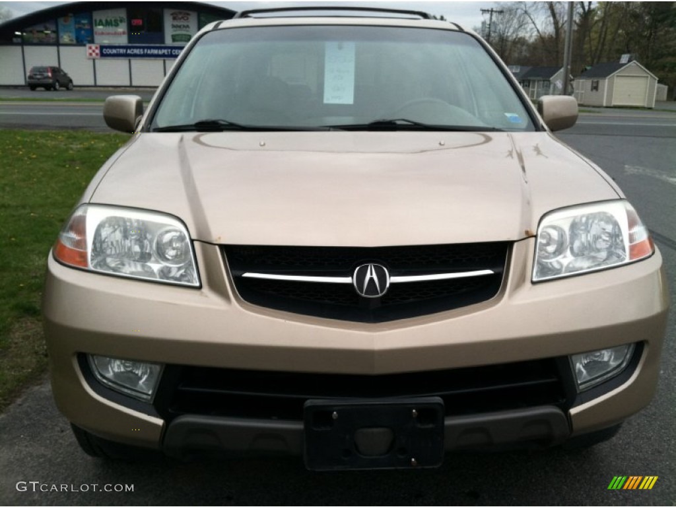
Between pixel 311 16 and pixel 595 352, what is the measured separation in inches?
103

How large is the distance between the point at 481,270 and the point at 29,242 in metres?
4.66

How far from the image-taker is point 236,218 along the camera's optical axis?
200 cm

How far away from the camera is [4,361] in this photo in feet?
11.4

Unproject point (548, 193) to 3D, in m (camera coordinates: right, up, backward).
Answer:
(0.67, 0.19, -2.19)

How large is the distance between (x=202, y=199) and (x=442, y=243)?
2.46ft

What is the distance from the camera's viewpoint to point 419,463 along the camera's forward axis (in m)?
1.90

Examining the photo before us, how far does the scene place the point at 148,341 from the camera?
1.88 m

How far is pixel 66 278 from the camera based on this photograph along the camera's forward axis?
6.64 ft

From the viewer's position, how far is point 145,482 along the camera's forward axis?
2.41m

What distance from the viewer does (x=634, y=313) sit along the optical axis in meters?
2.00

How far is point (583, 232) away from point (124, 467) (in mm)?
1799

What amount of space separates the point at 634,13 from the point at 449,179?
7590 centimetres

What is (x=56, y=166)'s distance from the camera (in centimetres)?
938

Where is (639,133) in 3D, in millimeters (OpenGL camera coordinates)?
(8023, 3208, -18234)

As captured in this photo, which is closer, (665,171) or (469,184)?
(469,184)

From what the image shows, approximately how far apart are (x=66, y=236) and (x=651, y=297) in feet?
5.95

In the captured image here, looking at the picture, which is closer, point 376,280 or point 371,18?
point 376,280

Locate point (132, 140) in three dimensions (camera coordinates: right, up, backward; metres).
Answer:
(-0.86, 0.47, -2.88)

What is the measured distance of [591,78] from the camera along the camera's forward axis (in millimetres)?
63344

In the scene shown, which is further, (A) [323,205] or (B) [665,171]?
(B) [665,171]

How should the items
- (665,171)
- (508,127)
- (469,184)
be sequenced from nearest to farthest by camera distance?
(469,184) < (508,127) < (665,171)

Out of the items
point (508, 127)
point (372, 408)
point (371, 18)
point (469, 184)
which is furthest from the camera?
point (371, 18)
